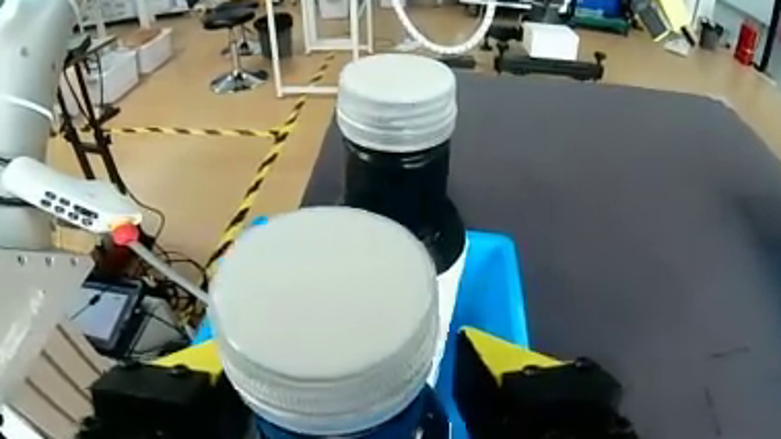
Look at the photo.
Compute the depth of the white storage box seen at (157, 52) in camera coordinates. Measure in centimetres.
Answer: 280
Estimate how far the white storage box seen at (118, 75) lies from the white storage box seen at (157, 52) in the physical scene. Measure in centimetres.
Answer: 47
